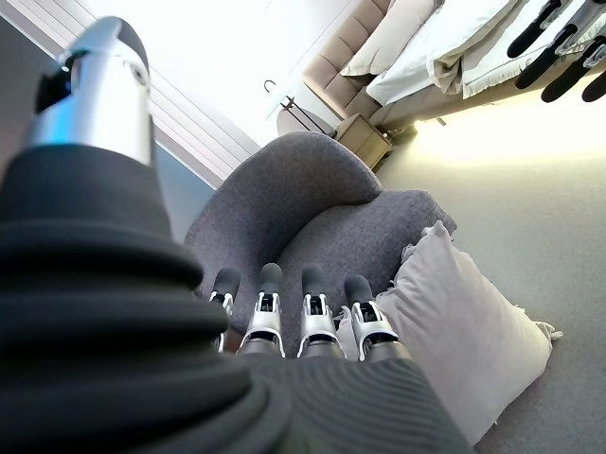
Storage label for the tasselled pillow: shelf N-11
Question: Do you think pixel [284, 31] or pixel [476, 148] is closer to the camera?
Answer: pixel [476, 148]

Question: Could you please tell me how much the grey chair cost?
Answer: I can't tell its price from the photo.

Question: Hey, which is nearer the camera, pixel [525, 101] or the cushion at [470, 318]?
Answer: The cushion at [470, 318].

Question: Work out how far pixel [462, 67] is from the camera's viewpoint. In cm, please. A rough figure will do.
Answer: Somewhere near 130 centimetres.

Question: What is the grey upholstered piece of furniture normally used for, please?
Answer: Sitting on.

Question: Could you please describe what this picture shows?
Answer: A tilted view of a bedroom, with a robot hand in front of a grey upholstered chair, a pale tasselled pillow on the carpet and a bed in the background.

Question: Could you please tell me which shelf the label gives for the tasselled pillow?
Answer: Shelf N-11.

